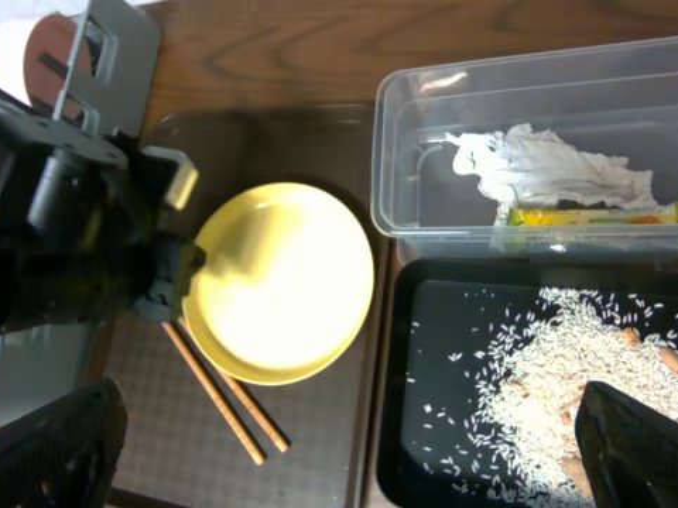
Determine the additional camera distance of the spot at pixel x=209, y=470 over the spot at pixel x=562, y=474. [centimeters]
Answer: about 7.7 centimetres
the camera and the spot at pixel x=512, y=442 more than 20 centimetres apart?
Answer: yes
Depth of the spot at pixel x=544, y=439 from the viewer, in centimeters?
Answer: about 34.2 centimetres
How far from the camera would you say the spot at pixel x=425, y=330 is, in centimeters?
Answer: about 39.0 centimetres
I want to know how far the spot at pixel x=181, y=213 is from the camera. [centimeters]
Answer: about 49.4 centimetres
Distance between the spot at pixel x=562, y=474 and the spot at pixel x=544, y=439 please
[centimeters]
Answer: about 2.6 centimetres
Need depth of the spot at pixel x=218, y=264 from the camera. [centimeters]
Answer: about 46.4 centimetres
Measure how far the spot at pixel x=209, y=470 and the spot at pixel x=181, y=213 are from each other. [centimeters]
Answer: about 25.7 centimetres
